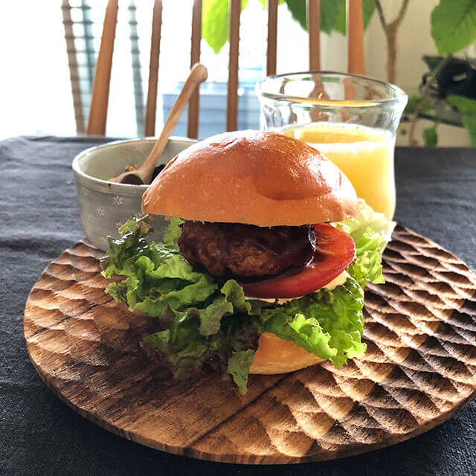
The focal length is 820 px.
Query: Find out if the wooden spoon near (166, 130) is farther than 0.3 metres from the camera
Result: yes
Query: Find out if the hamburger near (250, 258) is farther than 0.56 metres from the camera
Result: no
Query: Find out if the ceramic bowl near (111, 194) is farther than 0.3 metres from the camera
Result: yes
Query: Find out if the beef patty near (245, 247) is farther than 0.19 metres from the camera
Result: yes
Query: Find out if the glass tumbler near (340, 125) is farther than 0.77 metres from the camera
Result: no
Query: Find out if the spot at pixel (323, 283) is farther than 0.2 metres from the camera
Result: yes
